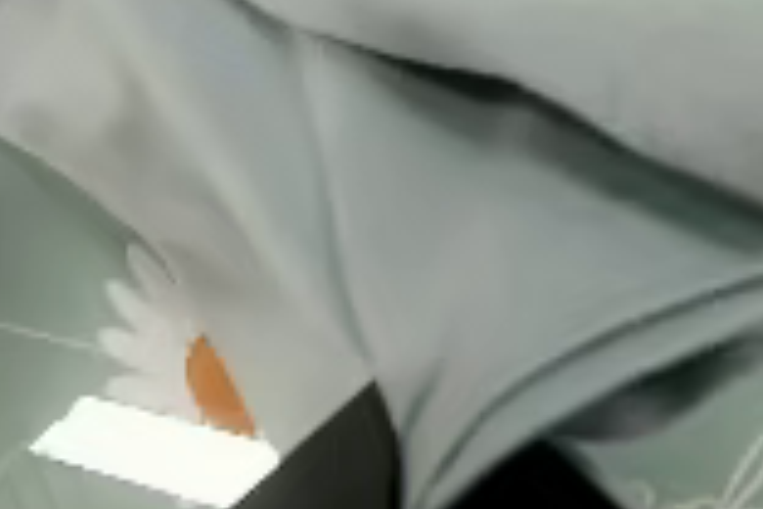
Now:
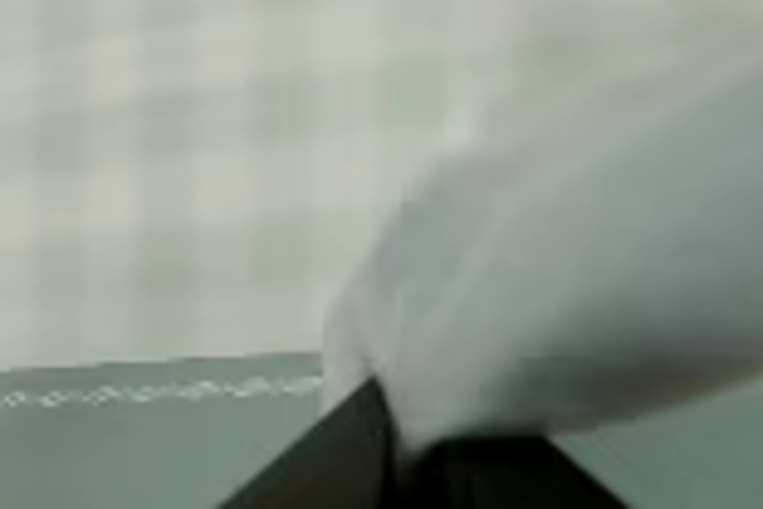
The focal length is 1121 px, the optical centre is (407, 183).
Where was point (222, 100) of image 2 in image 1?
out of view
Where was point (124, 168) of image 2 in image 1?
out of view
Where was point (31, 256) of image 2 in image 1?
out of view
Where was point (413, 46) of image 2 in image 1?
out of view
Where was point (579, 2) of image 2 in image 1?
out of view
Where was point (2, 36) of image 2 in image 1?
out of view
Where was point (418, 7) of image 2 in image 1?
out of view
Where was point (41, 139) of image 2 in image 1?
out of view
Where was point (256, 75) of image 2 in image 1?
out of view
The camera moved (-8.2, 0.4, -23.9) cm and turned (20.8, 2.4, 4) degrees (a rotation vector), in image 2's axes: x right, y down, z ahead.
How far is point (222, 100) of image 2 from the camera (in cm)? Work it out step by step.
Same point in image 1: out of view, so can't triangulate
Depth by eye ≈ 64.1 cm
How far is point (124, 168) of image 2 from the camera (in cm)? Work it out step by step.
Same point in image 1: out of view, so can't triangulate
Depth by eye ≈ 66.3 cm
